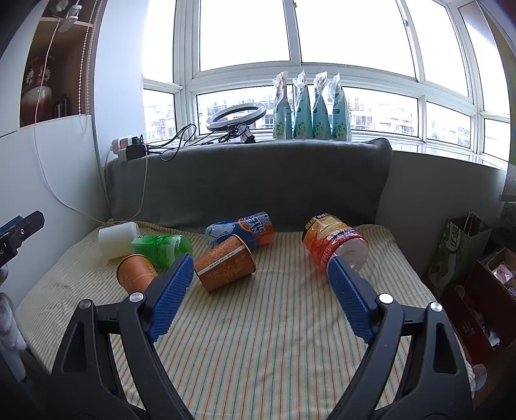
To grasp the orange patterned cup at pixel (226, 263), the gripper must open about 60 millimetres.
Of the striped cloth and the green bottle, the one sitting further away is the green bottle.
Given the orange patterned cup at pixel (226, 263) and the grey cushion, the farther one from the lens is the grey cushion.
